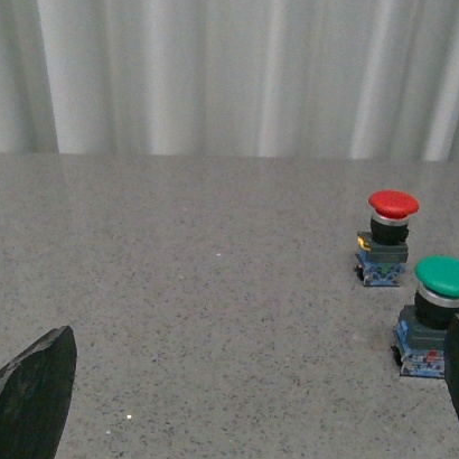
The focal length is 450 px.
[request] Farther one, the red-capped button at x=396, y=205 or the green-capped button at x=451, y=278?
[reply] The red-capped button
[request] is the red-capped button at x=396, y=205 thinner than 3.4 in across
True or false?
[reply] True
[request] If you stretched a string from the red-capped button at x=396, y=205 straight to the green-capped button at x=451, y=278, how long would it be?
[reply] About 3.9 in
